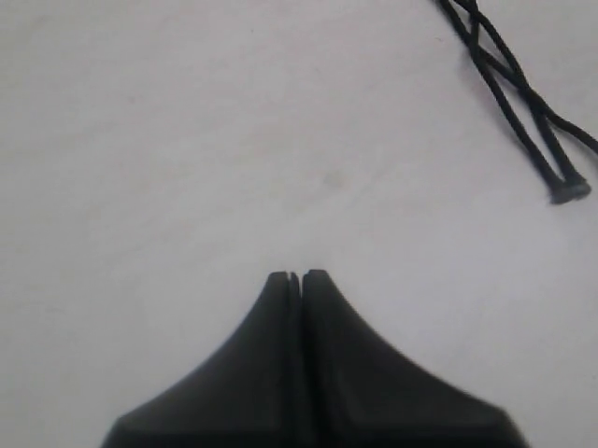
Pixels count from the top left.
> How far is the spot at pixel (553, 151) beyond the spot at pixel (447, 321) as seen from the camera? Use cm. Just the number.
5.4
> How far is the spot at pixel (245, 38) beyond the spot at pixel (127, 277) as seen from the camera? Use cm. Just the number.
11.0
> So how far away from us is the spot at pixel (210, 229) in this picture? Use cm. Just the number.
33.3
